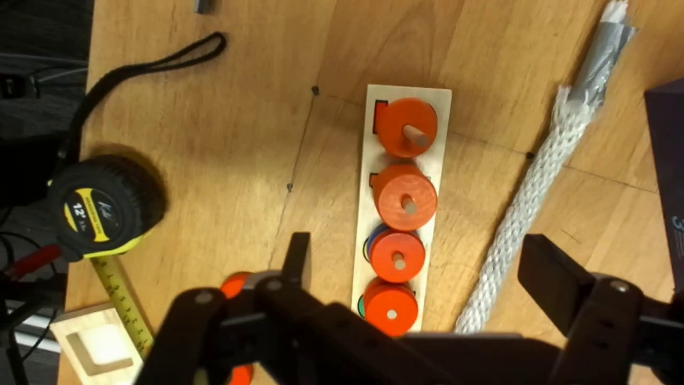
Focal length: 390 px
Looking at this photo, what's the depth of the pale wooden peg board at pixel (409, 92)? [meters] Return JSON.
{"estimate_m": 0.250}
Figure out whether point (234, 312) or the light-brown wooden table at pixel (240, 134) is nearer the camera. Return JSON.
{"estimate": "point (234, 312)"}
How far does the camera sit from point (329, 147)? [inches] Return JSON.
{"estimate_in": 10.5}
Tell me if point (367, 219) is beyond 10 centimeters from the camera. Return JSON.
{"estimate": true}
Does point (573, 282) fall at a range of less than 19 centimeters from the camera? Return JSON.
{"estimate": true}
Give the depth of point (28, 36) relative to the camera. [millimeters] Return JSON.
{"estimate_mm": 1002}
